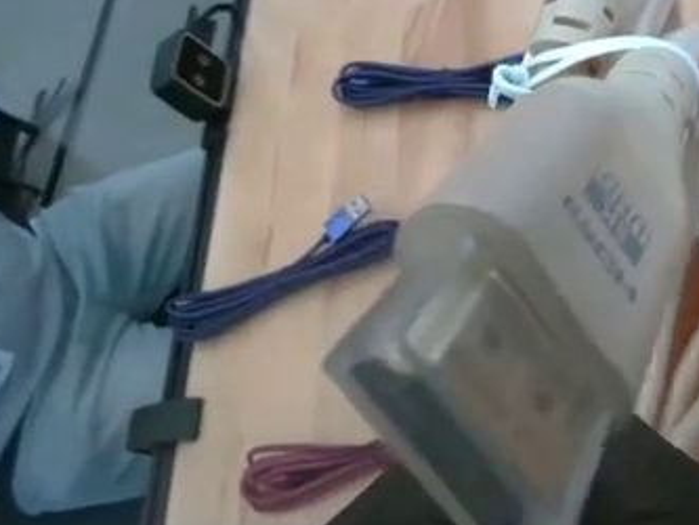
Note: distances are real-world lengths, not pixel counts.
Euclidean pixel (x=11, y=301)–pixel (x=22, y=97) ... 258.2 cm
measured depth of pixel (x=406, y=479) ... 6.6 cm
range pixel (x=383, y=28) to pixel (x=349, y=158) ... 9.8 cm
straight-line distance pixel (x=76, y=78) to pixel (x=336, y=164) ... 270.5 cm
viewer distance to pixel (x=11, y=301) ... 80.9 cm
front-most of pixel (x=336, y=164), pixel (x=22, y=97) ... pixel (x=336, y=164)
